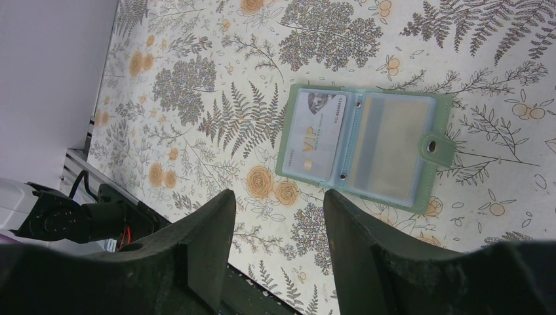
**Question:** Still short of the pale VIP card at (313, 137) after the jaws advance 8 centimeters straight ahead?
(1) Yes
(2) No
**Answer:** (1) Yes

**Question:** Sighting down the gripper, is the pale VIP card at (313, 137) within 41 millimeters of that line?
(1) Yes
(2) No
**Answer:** (2) No

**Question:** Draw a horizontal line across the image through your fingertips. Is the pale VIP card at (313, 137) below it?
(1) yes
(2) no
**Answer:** (2) no

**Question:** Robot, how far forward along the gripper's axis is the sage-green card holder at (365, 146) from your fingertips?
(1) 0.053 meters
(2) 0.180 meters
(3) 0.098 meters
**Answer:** (3) 0.098 meters

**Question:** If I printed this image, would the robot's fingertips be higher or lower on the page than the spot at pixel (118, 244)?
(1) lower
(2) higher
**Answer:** (2) higher

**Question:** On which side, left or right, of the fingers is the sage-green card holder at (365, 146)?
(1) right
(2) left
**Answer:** (1) right

